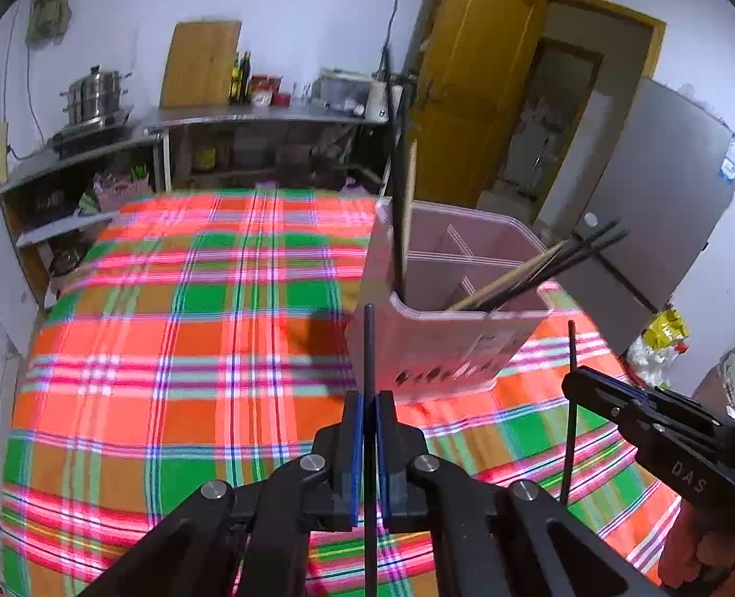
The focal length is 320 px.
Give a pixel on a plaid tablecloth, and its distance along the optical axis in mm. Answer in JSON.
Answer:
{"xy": [168, 349], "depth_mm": 247}

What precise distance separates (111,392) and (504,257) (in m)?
0.383

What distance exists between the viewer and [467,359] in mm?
252

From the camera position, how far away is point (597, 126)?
1994 mm

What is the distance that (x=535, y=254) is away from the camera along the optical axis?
0.259 metres

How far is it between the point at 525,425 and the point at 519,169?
12.763 ft

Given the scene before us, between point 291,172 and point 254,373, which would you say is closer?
point 254,373

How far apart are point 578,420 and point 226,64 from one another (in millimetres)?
1667

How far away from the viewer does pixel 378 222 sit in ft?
0.744

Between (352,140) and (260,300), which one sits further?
(352,140)

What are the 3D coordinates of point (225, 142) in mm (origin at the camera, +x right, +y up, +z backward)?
(-665, 743, -1271)

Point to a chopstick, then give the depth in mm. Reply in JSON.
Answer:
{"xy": [369, 349], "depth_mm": 138}

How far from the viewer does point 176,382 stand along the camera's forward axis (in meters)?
0.226

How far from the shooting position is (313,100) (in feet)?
4.625

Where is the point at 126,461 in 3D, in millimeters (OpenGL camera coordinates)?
(-183, -119, -164)

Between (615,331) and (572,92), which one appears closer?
(615,331)

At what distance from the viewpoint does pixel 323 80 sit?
1.300 m

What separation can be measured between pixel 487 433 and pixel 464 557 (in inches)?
9.67

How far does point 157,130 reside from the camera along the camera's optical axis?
2.691ft
